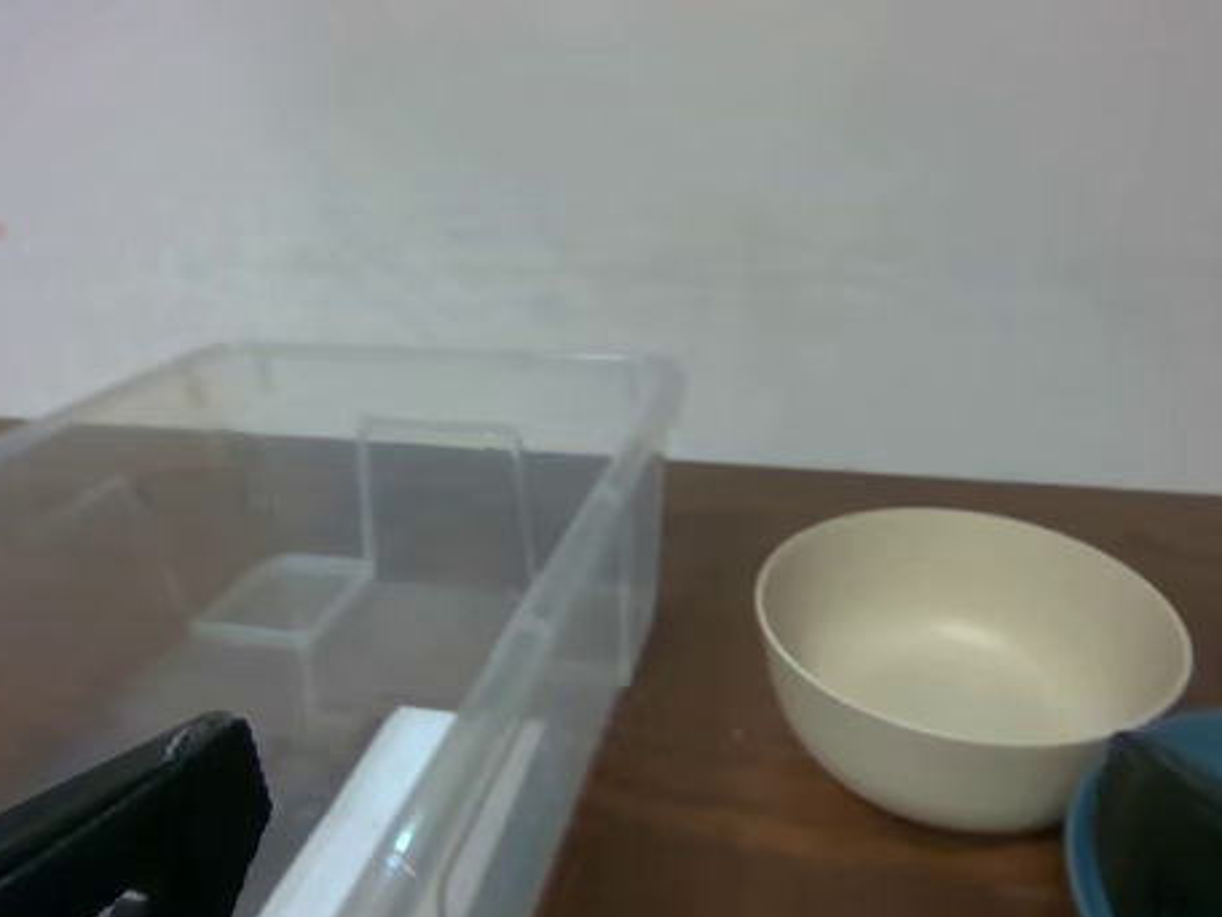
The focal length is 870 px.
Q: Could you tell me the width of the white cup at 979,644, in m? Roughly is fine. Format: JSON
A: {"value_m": 0.15}
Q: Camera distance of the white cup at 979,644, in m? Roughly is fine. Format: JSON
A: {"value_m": 0.42}
